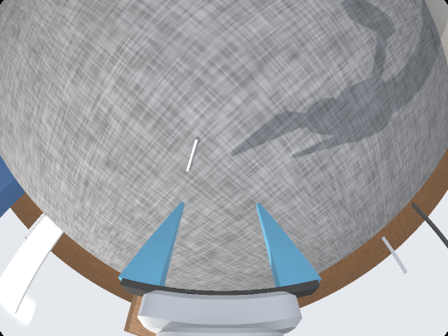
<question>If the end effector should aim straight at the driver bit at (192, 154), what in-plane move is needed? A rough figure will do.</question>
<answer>left by 37 mm, up by 32 mm</answer>
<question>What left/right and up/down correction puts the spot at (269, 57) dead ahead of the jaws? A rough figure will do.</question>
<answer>right by 59 mm, up by 156 mm</answer>
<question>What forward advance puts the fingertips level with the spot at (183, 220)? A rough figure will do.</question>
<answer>~76 mm</answer>
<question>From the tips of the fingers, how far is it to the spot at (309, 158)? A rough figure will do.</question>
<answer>~149 mm</answer>
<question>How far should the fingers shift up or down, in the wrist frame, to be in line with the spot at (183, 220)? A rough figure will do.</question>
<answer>down by 94 mm</answer>
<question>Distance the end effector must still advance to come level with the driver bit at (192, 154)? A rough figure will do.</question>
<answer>~65 mm</answer>
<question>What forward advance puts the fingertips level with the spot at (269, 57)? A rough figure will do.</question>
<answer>~63 mm</answer>
